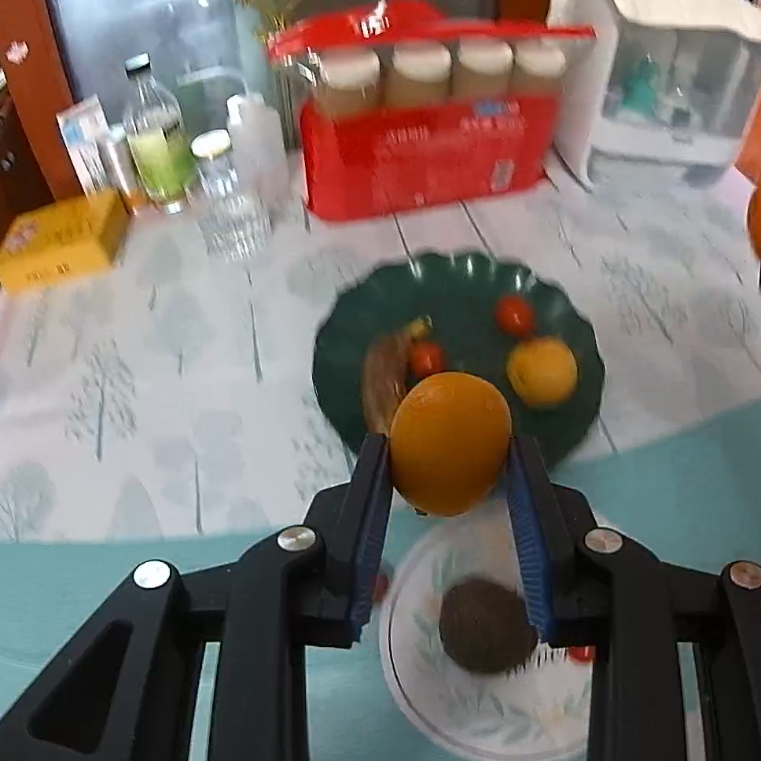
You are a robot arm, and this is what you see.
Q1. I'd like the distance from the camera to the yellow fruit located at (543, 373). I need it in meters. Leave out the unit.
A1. 0.364

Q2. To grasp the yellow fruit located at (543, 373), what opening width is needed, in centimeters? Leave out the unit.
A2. 5.8

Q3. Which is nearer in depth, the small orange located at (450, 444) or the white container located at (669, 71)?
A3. small orange

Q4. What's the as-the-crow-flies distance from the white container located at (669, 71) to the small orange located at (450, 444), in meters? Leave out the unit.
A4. 0.568

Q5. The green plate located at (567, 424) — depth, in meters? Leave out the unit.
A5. 0.371

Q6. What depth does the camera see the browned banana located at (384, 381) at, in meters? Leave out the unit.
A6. 0.358

